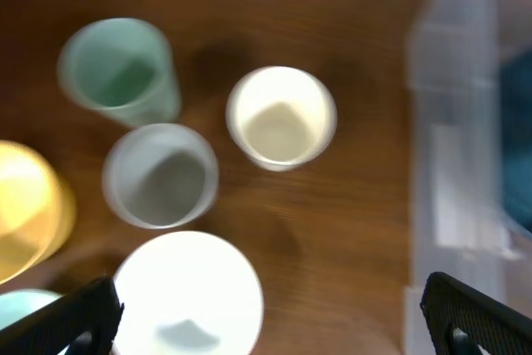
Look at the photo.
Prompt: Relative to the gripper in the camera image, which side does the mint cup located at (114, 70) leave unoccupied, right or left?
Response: Right.

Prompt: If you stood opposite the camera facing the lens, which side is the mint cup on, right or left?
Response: Right.

